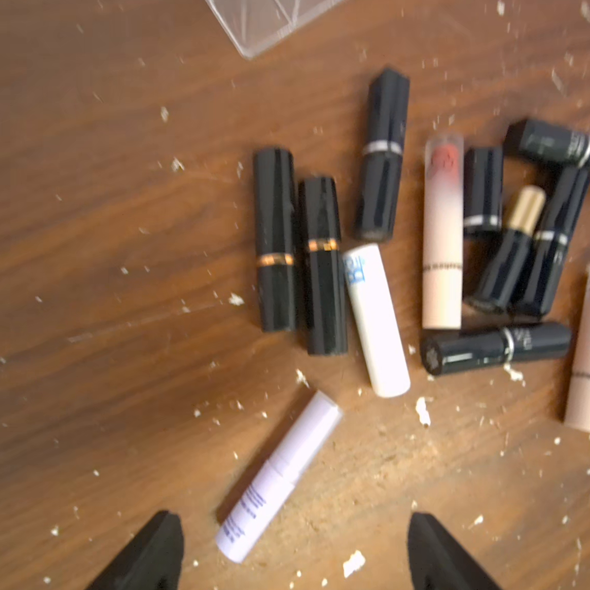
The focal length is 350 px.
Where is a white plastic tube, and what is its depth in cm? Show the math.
Location: (278, 477)
Opposite edges: (262, 466), (294, 488)
Apparent span = sqrt((294 - 262)^2 + (488 - 466)^2) = 39 px
Real span: about 1.7 cm
Distance from the camera = focal length * real span / apparent span = 350 * 1.7 / 39 = 15.3 cm
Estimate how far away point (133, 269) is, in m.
0.17
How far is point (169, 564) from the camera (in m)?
0.08
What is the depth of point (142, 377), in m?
0.17
